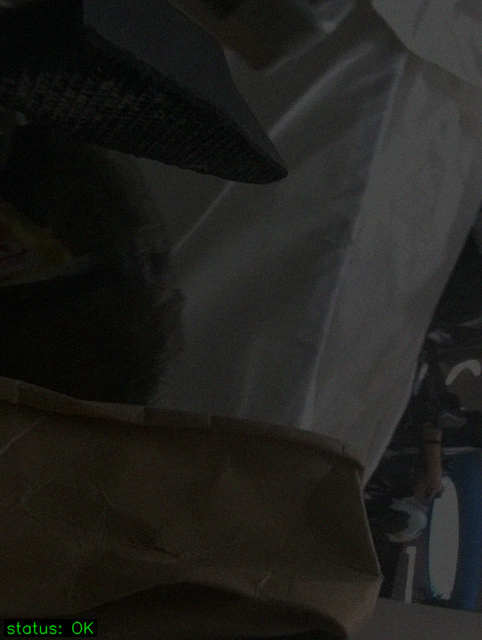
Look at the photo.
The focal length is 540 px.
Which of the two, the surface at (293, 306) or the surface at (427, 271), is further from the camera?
the surface at (427, 271)

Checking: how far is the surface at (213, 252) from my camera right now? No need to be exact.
about 48 cm

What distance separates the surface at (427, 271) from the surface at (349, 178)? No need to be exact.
about 26 cm

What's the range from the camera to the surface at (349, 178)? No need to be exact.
about 51 cm

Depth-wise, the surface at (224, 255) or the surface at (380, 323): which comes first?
the surface at (224, 255)

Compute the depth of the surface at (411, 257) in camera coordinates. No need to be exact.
about 71 cm

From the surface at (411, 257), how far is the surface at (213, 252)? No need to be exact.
about 29 cm

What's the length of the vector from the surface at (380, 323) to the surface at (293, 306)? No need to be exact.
about 28 cm

